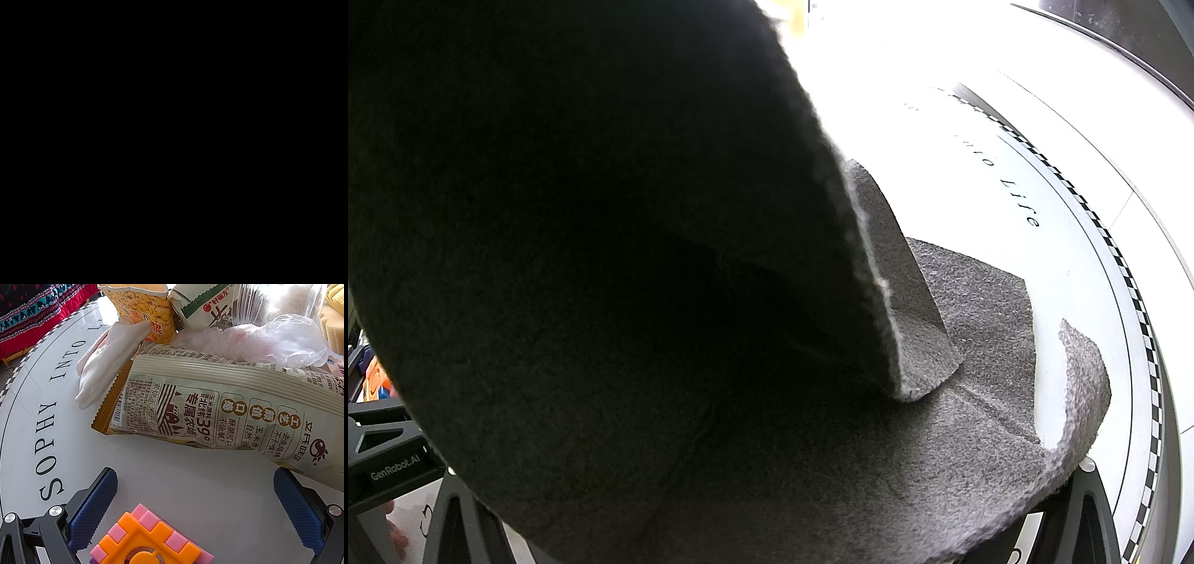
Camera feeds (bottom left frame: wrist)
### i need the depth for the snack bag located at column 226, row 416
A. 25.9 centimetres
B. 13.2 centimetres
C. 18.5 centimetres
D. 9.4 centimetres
D

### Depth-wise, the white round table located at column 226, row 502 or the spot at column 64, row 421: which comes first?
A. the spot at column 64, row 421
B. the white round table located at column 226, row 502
B

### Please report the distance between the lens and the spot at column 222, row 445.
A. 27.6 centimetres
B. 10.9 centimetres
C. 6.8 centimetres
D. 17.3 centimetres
B

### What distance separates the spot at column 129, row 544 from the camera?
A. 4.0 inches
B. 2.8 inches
B

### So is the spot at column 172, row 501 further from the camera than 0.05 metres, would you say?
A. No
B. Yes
B

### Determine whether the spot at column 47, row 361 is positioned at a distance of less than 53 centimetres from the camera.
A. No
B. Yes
B

